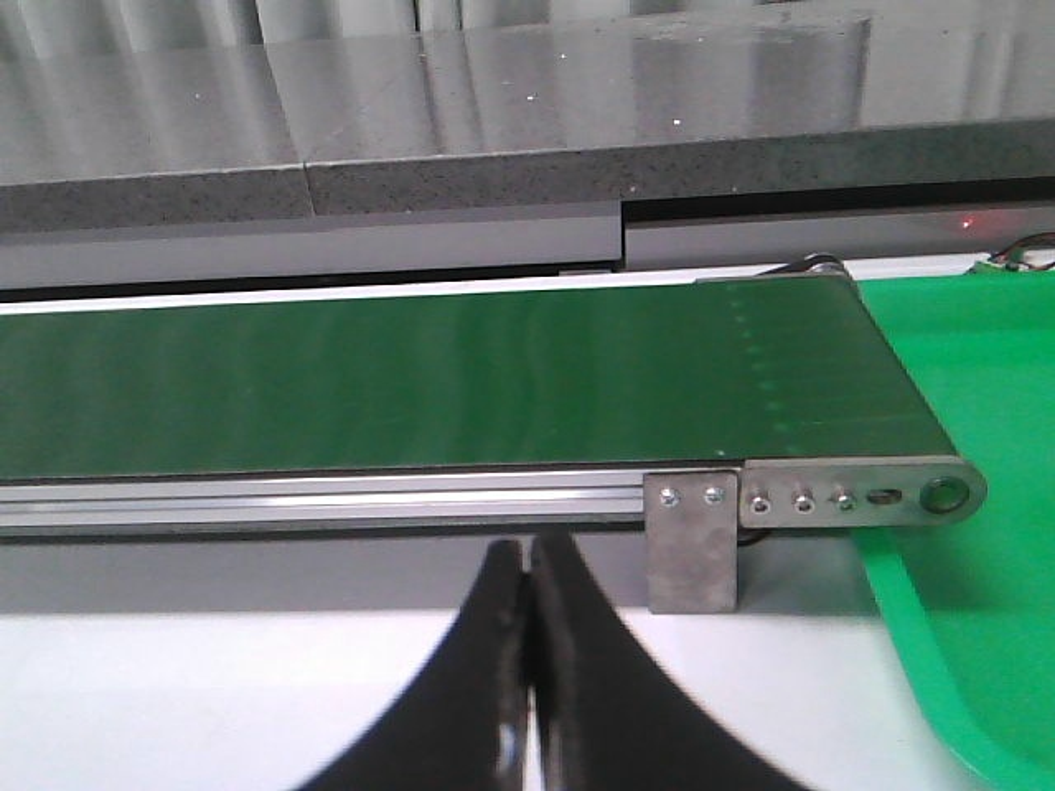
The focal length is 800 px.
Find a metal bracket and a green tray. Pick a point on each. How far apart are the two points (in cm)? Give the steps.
Metal bracket: pixel (689, 506), depth: about 28.9 cm
Green tray: pixel (965, 592), depth: about 30.5 cm
Difference in the image plane: about 11.1 cm
Depth difference = 30.5 - 28.9 = 1.6 cm
Distance = sqrt(difference in the image plane^2 + depth difference^2) = sqrt(11.1^2 + 1.6^2) = 11.2 cm
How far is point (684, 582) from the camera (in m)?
0.31
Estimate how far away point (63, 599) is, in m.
0.36
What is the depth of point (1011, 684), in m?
0.27
